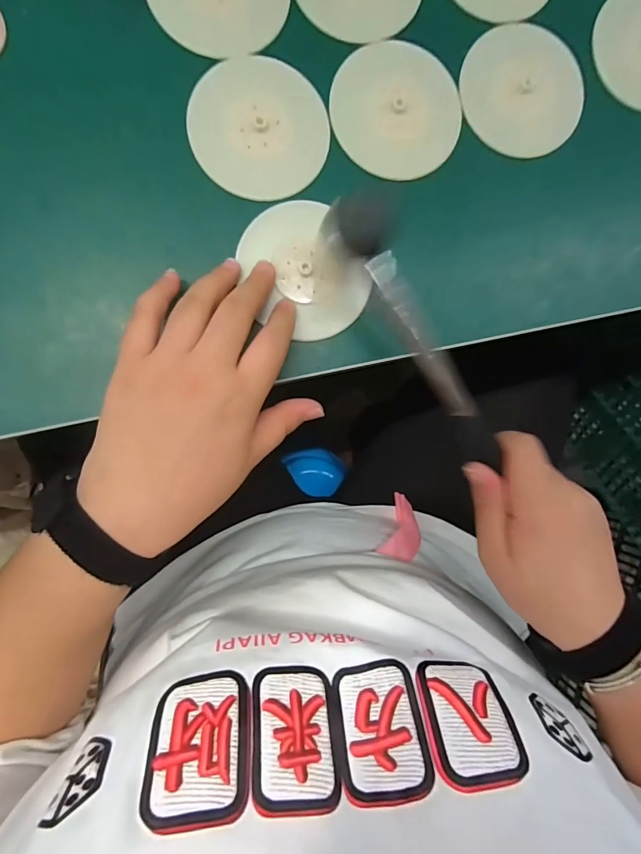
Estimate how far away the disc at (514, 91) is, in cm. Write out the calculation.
Edges: (521, 22), (521, 159)
Actual span ≈ 9.2 cm
Span in the image = 159 - 22 = 137 px
Focal length ≈ 410 px
Distance from the camera = focal length × actual span / span in the image = 410 × 9.2 / 137 = 27.5 cm
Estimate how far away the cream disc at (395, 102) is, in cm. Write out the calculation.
Edges: (395, 39), (395, 180)
Actual span ≈ 9.2 cm
Span in the image = 180 - 39 = 141 px
Distance from the camera = focal length × actual span / span in the image = 410 × 9.2 / 141 = 26.8 cm
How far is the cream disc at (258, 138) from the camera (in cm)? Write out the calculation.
Edges: (258, 55), (258, 201)
Actual span ≈ 9.1 cm
Span in the image = 201 - 55 = 146 px
Distance from the camera = focal length × actual span / span in the image = 410 × 9.1 / 146 = 25.6 cm
